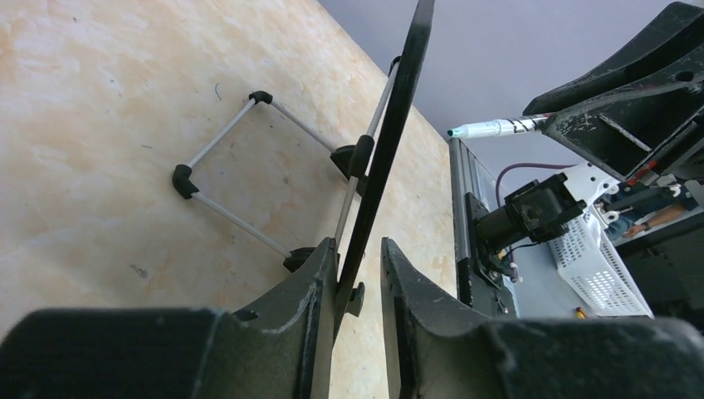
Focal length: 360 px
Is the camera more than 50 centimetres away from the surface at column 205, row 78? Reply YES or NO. NO.
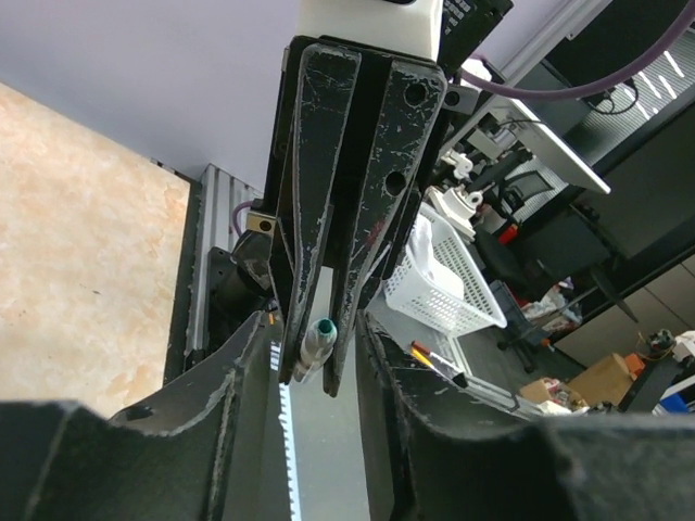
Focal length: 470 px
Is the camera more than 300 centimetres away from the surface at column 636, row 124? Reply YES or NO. YES.
